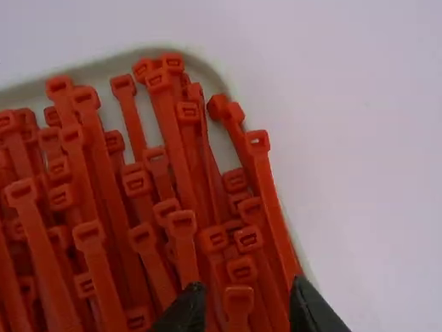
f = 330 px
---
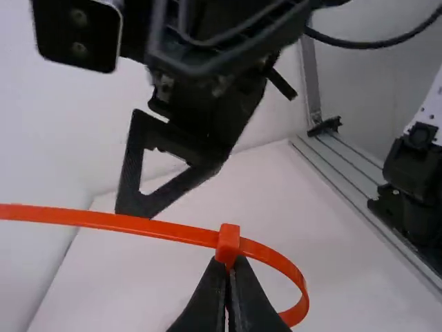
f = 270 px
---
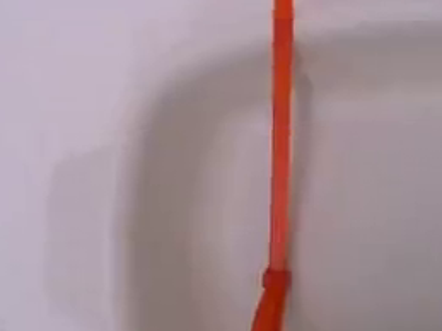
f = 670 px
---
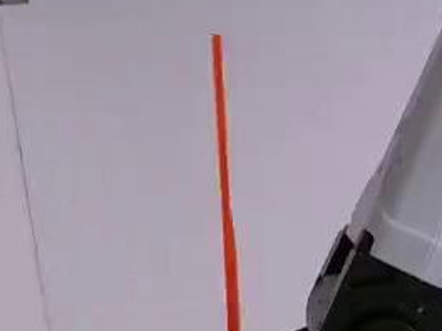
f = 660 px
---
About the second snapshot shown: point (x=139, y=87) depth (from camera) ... 78.1 cm
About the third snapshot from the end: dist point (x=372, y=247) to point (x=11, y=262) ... 68.9 cm
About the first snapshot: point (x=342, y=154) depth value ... 14.1 cm
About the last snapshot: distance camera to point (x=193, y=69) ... 81.0 cm
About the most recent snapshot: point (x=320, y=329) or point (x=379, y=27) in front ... point (x=320, y=329)
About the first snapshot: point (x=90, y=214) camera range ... 11.8 cm
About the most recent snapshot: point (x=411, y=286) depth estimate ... 27.0 cm
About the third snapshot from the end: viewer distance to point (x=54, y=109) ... 76.5 cm
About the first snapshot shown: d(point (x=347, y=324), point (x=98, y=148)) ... 11.5 cm
